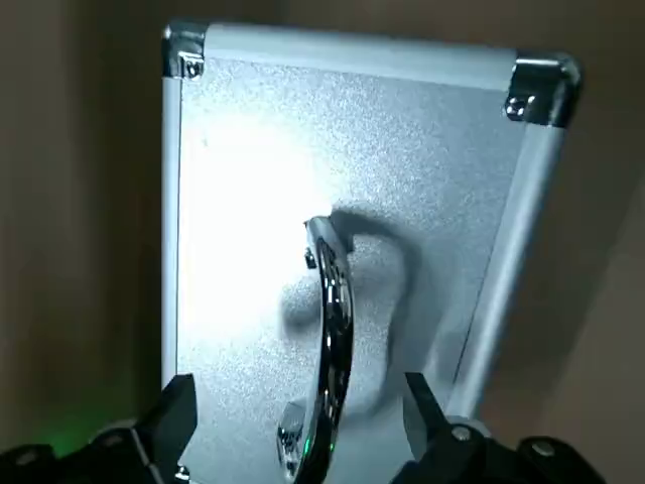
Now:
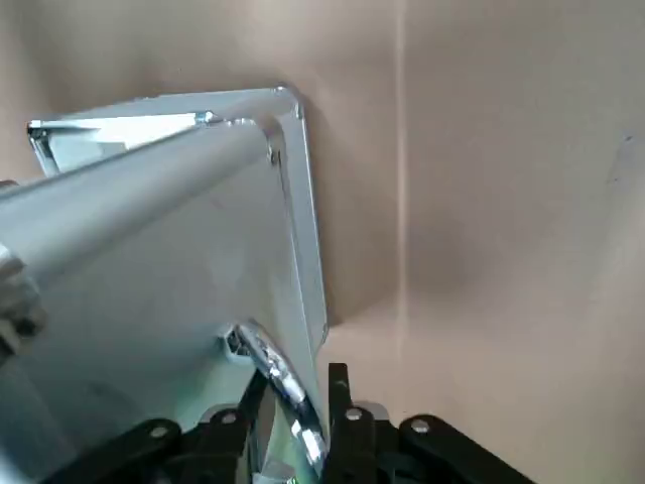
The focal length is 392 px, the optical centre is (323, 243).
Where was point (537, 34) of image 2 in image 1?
out of view
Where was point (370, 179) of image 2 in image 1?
[556, 220]
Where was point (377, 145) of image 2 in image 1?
[580, 182]
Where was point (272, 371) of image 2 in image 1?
moved
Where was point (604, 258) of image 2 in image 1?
out of view
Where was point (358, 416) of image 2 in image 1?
on the gripper
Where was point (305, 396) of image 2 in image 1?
moved
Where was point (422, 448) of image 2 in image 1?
on the gripper
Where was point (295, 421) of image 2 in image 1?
moved
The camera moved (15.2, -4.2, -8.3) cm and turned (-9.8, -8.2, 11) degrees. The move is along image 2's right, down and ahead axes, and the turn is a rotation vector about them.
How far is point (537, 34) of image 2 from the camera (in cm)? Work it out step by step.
Match in image 1: out of view, so can't triangulate
Depth by eye ~ 23.8 cm
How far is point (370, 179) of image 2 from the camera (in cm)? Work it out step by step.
Match in image 1: (556, 220)
Lens distortion: small
Corrected for the turn = (556, 220) rotated by (9.8, 8.2, -11) degrees = (633, 88)
Shift in x = 633 - 370 = 263 px
Pixels from centre = 633 - 323 = 310 px
Depth = (focal length * move right - pixels from centre * move ahead) / shift = (392 * 15.2 - 310 * (-8.3)) / 263 = (5958.4 - (-2573)) / 263 = 8531.4 / 263 = 32.4 cm
